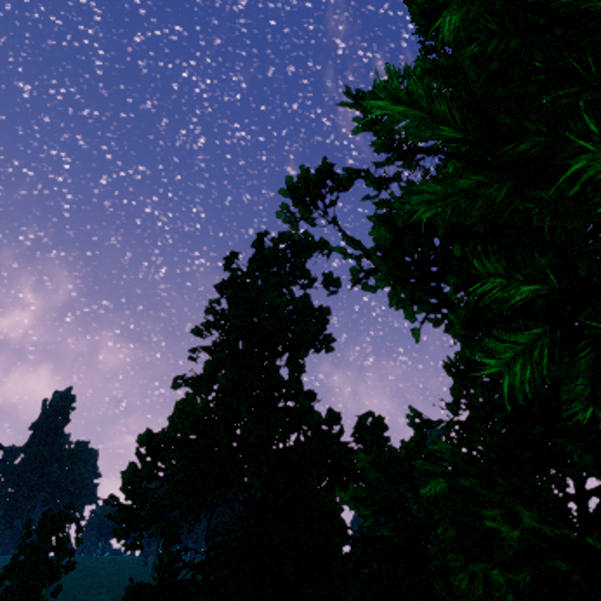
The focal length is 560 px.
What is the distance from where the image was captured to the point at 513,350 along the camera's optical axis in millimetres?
2333

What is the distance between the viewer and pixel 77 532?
2719 inches

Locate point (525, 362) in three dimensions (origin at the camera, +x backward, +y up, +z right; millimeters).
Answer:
(-2294, -260, 974)

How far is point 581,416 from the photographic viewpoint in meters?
2.14

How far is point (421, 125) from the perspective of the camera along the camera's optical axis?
2.18 m

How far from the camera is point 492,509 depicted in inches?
190

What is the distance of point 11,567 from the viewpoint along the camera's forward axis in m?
65.3

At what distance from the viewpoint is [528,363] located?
7.50ft

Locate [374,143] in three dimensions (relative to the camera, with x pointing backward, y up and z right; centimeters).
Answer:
(-1211, 353, 171)

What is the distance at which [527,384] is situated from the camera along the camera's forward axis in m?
2.28

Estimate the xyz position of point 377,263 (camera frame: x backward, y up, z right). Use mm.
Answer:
(-6415, 451, 942)

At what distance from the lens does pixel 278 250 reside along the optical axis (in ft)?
173
